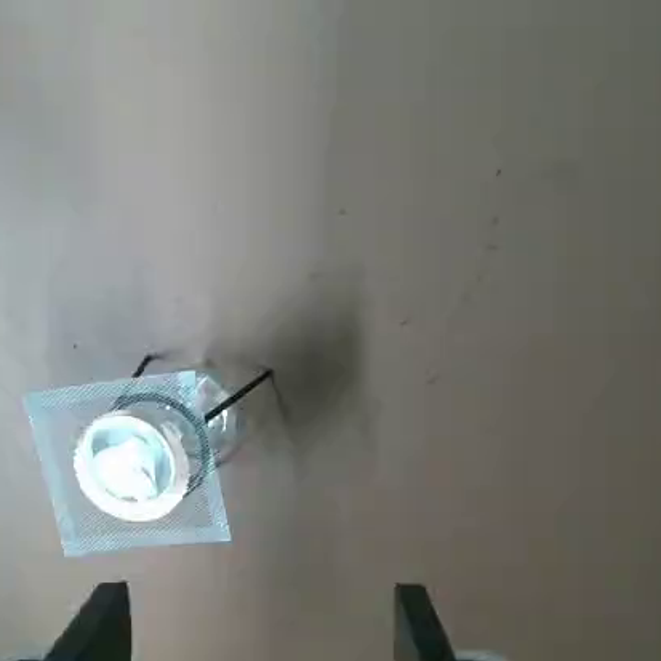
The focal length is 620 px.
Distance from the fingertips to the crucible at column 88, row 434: 30.9 centimetres.
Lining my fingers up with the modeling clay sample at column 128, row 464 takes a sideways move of 11.2 centimetres to the left.
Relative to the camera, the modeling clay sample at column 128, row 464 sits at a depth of 43.4 centimetres.
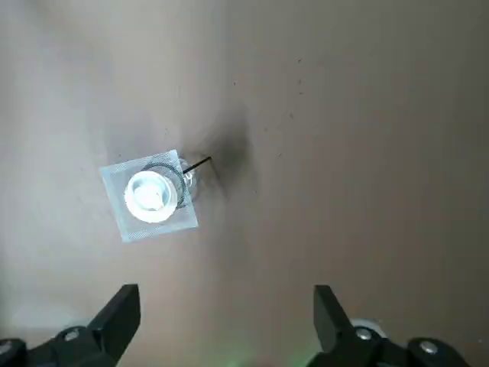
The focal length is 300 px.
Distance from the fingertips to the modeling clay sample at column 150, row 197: 33.9 centimetres.
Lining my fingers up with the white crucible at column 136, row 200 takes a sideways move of 16.4 centimetres to the left.
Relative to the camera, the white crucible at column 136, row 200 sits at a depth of 46.4 centimetres.
